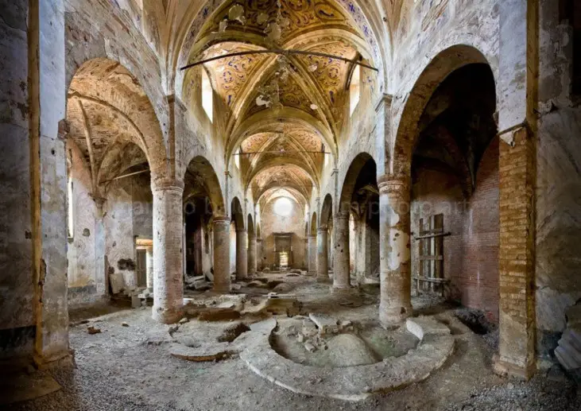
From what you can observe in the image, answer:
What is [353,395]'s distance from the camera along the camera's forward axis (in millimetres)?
4203

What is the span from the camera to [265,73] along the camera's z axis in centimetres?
1269

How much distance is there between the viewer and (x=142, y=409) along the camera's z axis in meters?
4.01

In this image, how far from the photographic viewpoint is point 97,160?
41.2ft

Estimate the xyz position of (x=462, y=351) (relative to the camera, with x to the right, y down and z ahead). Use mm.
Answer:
(3053, 2589, 5383)

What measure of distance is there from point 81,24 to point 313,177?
1794 centimetres

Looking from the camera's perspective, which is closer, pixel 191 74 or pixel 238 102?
pixel 191 74

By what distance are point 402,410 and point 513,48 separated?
4.93 metres

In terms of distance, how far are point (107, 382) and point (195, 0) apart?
8464mm

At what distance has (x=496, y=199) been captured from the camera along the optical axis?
830 centimetres

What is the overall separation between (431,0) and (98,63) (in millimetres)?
6606

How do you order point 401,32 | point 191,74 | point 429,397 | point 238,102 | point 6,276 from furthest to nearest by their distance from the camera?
1. point 238,102
2. point 191,74
3. point 401,32
4. point 429,397
5. point 6,276

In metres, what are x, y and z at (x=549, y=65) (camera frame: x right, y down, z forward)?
(3.18, -1.72, 3.73)

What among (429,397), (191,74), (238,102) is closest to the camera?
(429,397)

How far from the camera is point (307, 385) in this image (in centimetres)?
448

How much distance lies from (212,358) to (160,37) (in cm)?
756

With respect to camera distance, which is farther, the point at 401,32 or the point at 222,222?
the point at 222,222

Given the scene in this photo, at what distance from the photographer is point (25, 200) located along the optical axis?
12.1ft

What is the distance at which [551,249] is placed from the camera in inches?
147

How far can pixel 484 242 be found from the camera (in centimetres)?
877

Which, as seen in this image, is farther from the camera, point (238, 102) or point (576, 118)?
point (238, 102)

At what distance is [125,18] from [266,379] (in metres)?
7.26

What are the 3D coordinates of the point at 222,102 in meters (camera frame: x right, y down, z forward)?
(-3.02, -4.53, 13.45)
